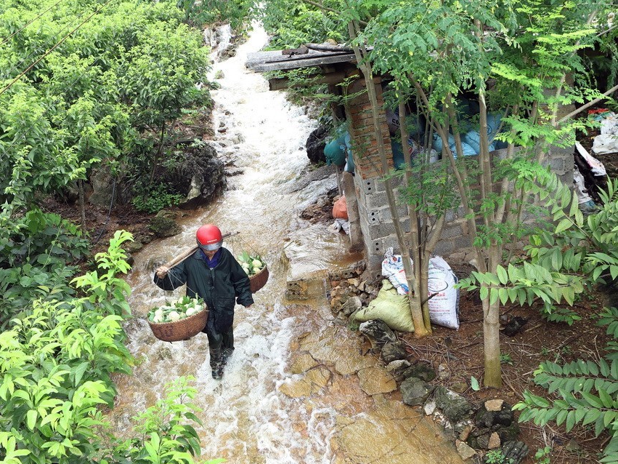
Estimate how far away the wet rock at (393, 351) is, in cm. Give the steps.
Opposite edges: (380, 352), (406, 352)
Real span ≈ 28.1 cm
Span in pixels = 406 - 380 = 26 px
Focal length ≈ 500 px
Depth = focal length × real span / span in pixels = 500 × 28.1 / 26 = 540.4 cm
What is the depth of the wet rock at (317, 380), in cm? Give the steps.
Opposite edges: (309, 382), (330, 371)
Real span ≈ 26.0 cm
Span in pixels = √((330 - 309)² + (382 - 371)²) = 24 px
Depth = focal length × real span / span in pixels = 500 × 26.0 / 24 = 541.7 cm
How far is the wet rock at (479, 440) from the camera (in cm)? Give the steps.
Opposite edges: (467, 439), (488, 439)
Real span ≈ 18.5 cm
Span in pixels = 488 - 467 = 21 px
Depth = focal length × real span / span in pixels = 500 × 18.5 / 21 = 440.5 cm
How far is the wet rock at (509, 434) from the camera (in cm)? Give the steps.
Opposite edges: (499, 436), (519, 428)
Real span ≈ 18.6 cm
Span in pixels = √((519 - 499)² + (436 - 428)²) = 22 px
Depth = focal length × real span / span in pixels = 500 × 18.6 / 22 = 422.7 cm
